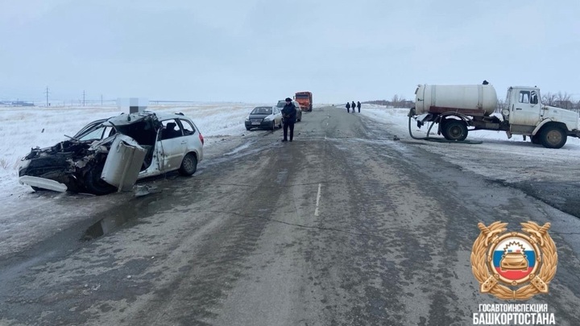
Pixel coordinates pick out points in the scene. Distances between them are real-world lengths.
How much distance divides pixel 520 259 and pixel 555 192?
5591mm

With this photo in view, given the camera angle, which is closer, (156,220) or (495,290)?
(495,290)

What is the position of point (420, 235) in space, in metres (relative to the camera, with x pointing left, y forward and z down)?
(-1.82, 5.50, 1.01)

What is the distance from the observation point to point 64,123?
122 ft

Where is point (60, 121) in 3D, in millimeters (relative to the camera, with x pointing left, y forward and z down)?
(24291, 41875, -4424)

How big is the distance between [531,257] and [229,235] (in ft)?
12.0

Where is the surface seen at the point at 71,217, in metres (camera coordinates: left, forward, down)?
(3.69, 6.69, 0.92)

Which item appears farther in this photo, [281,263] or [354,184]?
[354,184]

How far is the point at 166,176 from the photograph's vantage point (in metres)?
10.3

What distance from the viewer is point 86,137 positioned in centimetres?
967

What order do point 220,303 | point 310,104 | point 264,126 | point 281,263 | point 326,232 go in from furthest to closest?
point 310,104, point 264,126, point 326,232, point 281,263, point 220,303

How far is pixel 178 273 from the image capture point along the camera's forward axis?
4371 mm

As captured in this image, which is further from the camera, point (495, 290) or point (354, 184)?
point (354, 184)

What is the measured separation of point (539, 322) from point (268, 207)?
4534 mm

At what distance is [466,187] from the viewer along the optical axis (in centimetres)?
870

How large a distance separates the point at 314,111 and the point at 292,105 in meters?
51.9

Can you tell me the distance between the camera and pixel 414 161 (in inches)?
495

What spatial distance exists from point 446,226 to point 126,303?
14.6 feet

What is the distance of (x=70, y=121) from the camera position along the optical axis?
40.8 m

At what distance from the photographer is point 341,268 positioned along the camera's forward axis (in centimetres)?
443

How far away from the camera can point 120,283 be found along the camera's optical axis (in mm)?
4129

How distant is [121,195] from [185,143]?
2421 millimetres

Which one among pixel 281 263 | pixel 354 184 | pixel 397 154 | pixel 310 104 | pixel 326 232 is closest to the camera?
pixel 281 263
